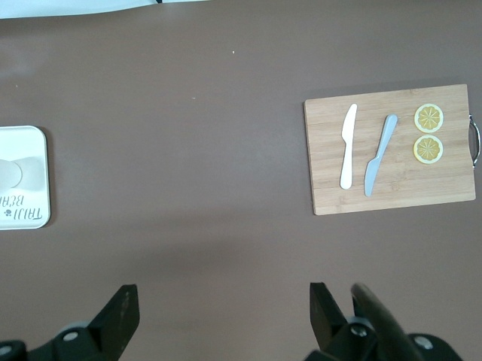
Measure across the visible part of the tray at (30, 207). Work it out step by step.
Real size ≈ 22.2 cm
Opposite edges: (25, 125), (25, 229)
Size in pixels = 229 - 125 = 104 px
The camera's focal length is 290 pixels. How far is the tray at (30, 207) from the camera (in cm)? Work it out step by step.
Distance from the camera = focal length × real size / size in pixels = 290 × 22.2 / 104 = 61.9 cm
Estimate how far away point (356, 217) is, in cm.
61.2
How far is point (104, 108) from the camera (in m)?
0.619
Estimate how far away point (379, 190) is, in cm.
59.6
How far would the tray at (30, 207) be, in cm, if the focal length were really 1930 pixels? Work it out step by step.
Distance from the camera = focal length × real size / size in pixels = 1930 × 22.2 / 104 = 412.0 cm
